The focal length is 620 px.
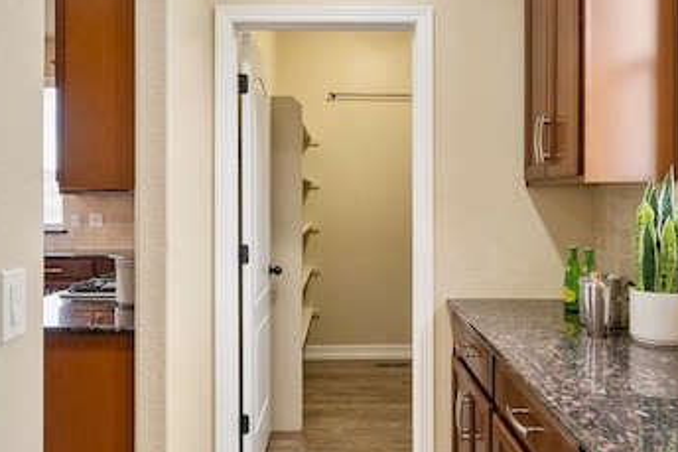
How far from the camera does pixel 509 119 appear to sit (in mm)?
2637

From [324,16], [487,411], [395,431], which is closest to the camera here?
[487,411]

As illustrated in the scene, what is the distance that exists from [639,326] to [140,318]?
1521mm

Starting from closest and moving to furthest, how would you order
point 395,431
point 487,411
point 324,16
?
point 487,411 < point 324,16 < point 395,431

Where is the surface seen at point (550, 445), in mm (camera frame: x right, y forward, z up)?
(462, 1364, -474)

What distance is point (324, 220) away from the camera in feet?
16.9

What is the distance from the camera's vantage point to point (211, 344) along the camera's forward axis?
103 inches

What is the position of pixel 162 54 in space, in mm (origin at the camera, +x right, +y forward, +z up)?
(-561, 1983, 549)

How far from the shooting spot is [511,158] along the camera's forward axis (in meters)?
2.65

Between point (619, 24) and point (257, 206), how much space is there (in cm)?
168

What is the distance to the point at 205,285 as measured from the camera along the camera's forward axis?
252 centimetres

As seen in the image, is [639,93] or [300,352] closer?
[639,93]

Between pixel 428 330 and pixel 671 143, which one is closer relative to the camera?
pixel 671 143

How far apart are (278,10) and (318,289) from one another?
2.93 meters

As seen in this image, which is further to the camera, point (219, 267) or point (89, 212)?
point (89, 212)

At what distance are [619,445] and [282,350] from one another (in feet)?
8.72

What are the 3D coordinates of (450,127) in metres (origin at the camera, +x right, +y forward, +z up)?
(0.48, 2.63, 0.42)

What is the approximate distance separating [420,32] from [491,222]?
86 centimetres

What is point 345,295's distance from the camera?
5.15 m

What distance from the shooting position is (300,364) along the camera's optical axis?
3610 millimetres

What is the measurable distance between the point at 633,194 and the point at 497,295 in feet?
2.28

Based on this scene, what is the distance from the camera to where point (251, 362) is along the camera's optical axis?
2.81 m

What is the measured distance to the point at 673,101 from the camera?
6.48ft
